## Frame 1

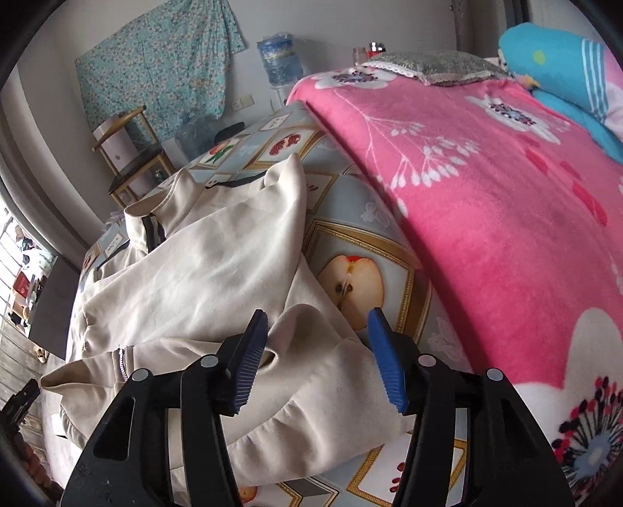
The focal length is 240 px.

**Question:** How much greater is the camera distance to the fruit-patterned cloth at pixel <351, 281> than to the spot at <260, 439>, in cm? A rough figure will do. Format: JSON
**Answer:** {"value_cm": 7}

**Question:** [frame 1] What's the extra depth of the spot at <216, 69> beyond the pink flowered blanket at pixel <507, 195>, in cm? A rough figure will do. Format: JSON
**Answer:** {"value_cm": 106}

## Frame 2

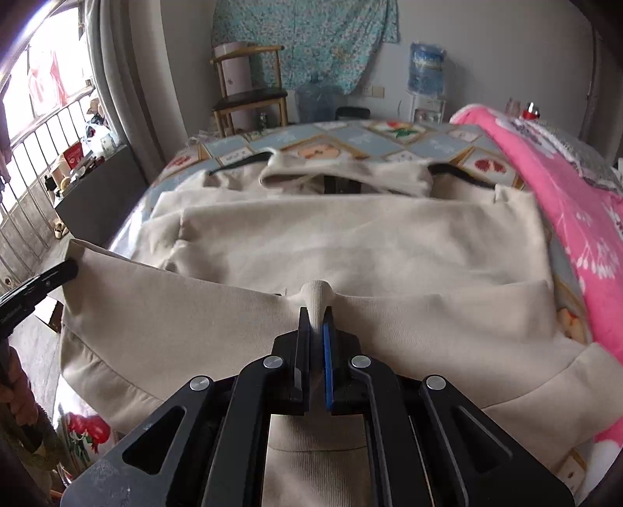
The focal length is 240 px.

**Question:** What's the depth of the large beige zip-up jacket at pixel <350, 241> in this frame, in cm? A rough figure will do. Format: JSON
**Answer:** {"value_cm": 20}

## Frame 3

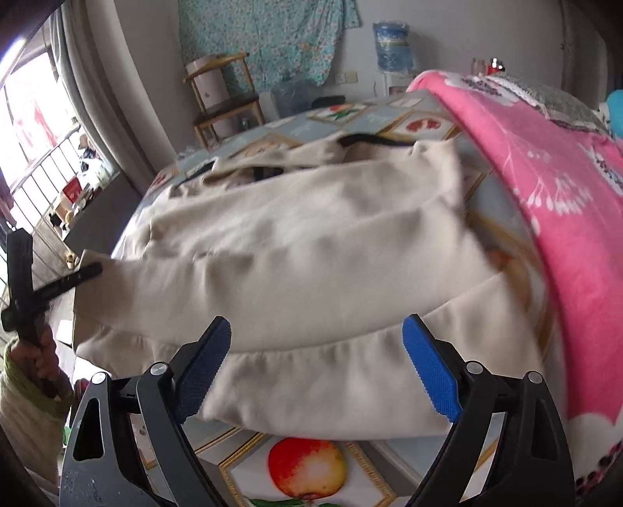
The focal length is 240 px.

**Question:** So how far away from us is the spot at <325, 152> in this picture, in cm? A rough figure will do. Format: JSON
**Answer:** {"value_cm": 28}

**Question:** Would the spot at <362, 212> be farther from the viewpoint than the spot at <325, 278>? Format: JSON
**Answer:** {"value": true}

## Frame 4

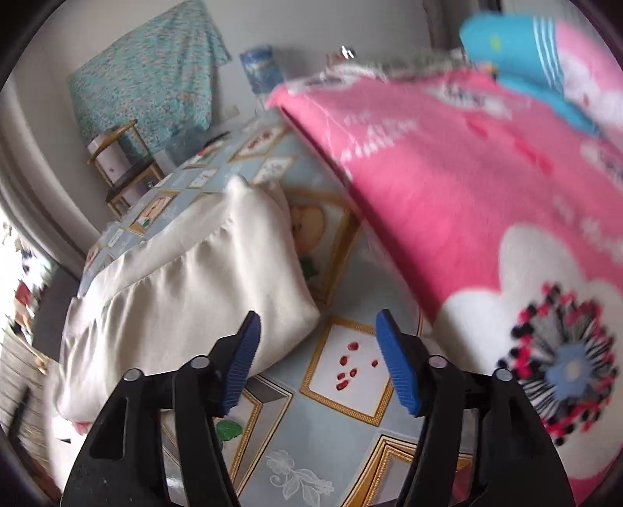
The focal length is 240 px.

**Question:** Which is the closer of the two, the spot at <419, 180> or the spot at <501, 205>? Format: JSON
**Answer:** {"value": "spot at <501, 205>"}

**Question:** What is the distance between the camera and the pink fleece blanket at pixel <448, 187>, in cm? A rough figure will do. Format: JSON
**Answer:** {"value_cm": 23}

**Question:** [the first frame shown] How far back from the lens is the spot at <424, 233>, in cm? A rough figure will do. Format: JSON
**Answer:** {"value_cm": 21}

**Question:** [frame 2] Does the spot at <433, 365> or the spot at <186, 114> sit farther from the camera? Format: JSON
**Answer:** {"value": "spot at <186, 114>"}

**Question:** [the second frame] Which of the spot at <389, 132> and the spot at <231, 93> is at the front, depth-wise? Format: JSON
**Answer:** {"value": "spot at <389, 132>"}

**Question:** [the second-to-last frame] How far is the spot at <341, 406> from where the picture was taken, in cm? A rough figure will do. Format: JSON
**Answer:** {"value_cm": 12}

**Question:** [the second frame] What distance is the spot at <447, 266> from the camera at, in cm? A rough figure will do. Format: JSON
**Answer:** {"value_cm": 17}

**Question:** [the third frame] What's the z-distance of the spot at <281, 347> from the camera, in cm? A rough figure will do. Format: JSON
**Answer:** {"value_cm": 15}

